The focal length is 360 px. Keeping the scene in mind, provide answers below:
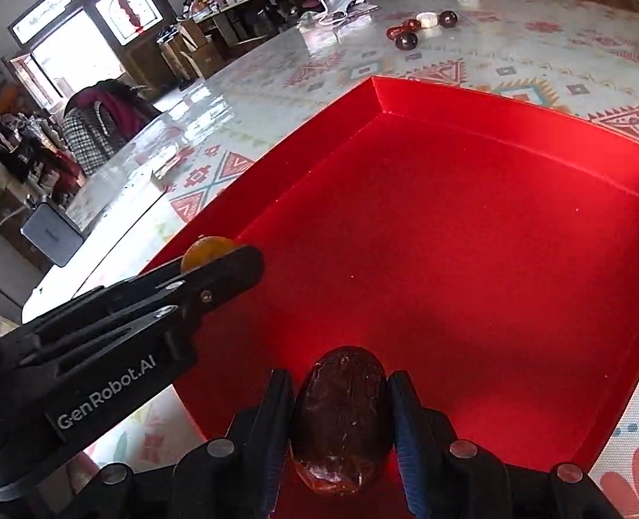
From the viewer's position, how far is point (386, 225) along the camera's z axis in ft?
0.64

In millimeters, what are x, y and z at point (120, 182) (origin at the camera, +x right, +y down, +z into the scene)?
(-286, -114, 457)

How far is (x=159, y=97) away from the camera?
13.071 feet

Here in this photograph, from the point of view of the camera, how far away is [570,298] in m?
0.13

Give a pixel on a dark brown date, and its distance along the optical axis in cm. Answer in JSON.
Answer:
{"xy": [342, 421], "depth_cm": 9.4}

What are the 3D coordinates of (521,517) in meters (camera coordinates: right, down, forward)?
(0.044, 0.056, 0.055)

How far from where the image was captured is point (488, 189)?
7.22 inches

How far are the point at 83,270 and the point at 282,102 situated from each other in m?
0.28

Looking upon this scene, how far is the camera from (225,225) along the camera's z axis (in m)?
0.23

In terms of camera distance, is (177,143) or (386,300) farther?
(177,143)

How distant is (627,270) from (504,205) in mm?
75

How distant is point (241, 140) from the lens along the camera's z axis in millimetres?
353

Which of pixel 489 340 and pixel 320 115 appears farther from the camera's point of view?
pixel 320 115

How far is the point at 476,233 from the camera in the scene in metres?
0.17

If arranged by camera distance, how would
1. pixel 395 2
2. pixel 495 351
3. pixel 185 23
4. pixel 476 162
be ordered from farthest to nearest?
1. pixel 185 23
2. pixel 395 2
3. pixel 476 162
4. pixel 495 351

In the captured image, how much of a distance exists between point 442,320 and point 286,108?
0.977ft

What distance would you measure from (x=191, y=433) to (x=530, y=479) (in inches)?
6.28

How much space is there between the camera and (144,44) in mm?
3761
